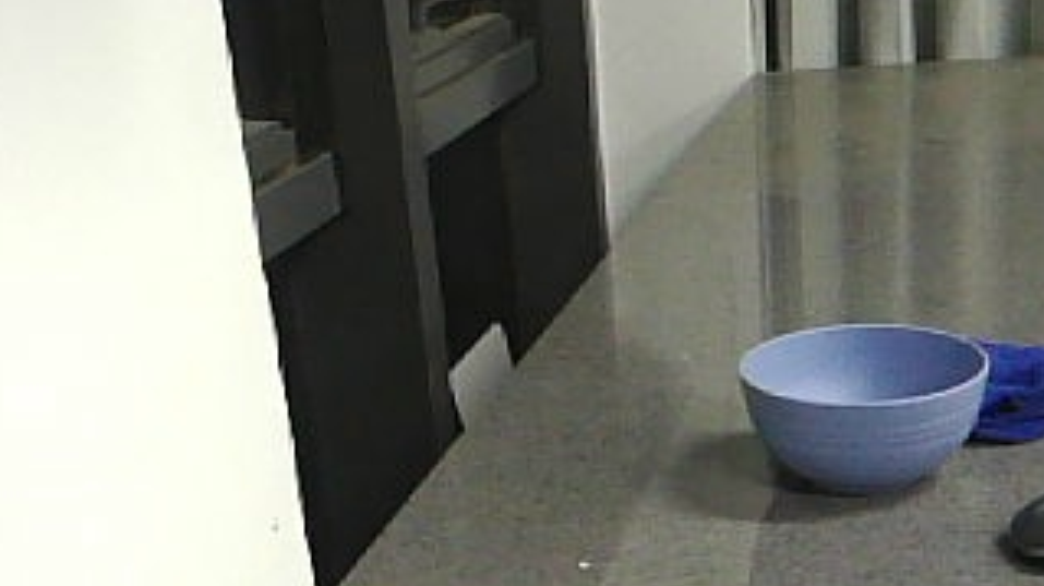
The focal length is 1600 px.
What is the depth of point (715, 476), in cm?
99.6
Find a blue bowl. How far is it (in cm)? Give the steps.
Location: (862, 407)
Endpoints: (747, 409), (976, 409)
Apparent size = 976 - 747 = 229 px
Actual size: about 12.8 cm
Depth = focal length * actual size / apparent size = 1600 * 12.8 / 229 = 89.4 cm
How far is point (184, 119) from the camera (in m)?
0.727
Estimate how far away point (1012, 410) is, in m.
1.018
